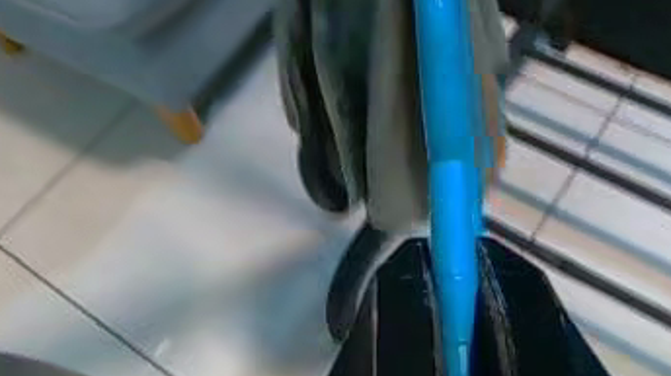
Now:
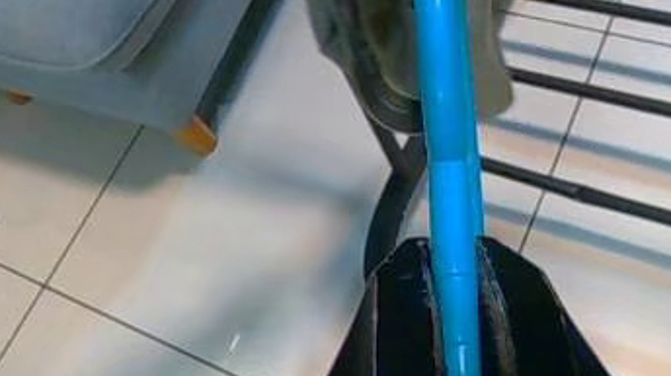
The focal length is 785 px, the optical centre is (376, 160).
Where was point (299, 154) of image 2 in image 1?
[282, 167]
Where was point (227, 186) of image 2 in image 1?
[204, 181]
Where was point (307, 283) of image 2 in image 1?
[260, 299]
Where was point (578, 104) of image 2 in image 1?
[571, 177]
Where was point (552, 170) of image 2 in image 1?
[535, 234]
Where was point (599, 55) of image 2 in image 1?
[600, 136]
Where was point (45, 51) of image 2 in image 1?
[62, 0]
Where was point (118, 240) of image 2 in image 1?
[78, 211]
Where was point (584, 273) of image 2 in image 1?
hidden
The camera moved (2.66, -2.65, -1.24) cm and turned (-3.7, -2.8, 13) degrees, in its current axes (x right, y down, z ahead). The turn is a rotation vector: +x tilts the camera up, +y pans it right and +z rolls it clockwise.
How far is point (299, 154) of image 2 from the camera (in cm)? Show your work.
In image 1: (282, 167)
Lens distortion: small
Corrected for the turn = (282, 167) rotated by (3.7, 2.8, -13) degrees = (319, 133)
Shift in y = 133 - 154 = -21 px
Pixels from centre = 133 - 160 = -27 px
Depth = (focal length · move down - pixels from centre · move ahead) / shift = (785 · (-2.65) - (-27) · (-1.24)) / (-21) = (-2080.25 - 33.48) / (-21) = -2113.73 / (-21) = 100.7 cm
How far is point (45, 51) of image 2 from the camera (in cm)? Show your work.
In image 1: (62, 0)
Lens distortion: small
Corrected for the turn = (62, 0) rotated by (3.7, 2.8, -13) degrees = (69, 21)
Shift in y = 21 - 51 = -30 px
Pixels from centre = 21 - 160 = -139 px
Depth = (focal length · move down - pixels from centre · move ahead) / shift = (785 · (-2.65) - (-139) · (-1.24)) / (-30) = (-2080.25 - 172.36) / (-30) = -2252.61 / (-30) = 75.1 cm
